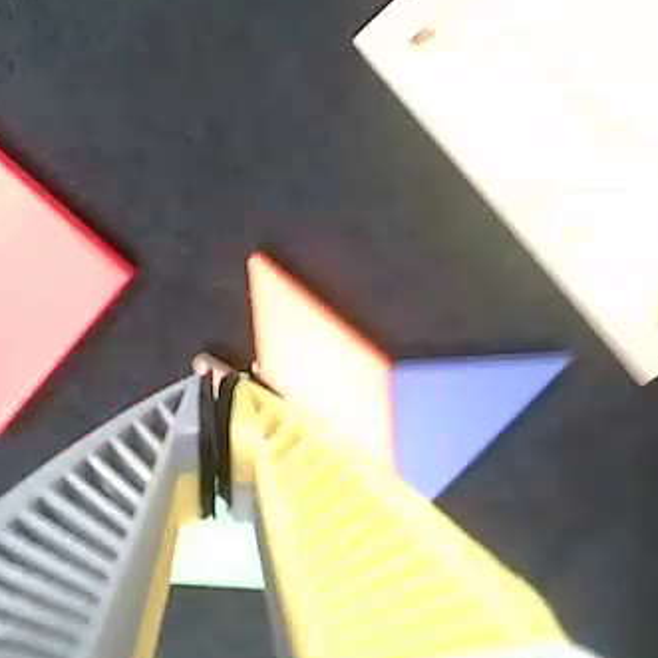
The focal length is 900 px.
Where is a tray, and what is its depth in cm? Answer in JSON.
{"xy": [655, 78], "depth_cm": 22.9}
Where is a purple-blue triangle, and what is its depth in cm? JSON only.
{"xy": [466, 406], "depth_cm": 24.6}
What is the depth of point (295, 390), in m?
0.25
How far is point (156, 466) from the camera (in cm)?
11.1
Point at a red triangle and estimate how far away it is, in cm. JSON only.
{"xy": [30, 277], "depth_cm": 26.2}
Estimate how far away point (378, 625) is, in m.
0.09
